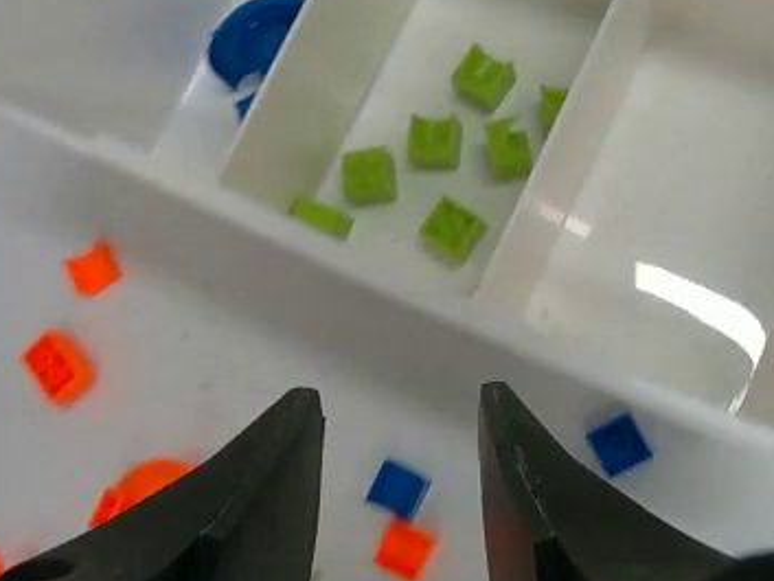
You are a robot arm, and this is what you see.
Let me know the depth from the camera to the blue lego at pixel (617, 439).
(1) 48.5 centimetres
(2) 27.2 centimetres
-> 2
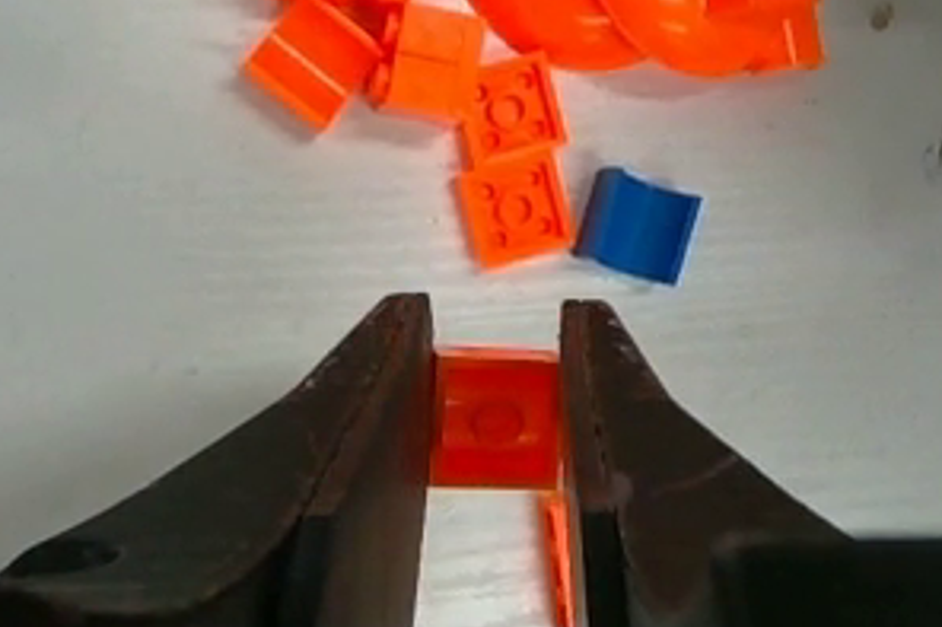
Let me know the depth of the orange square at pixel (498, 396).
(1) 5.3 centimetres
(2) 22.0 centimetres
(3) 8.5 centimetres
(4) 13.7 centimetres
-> 4
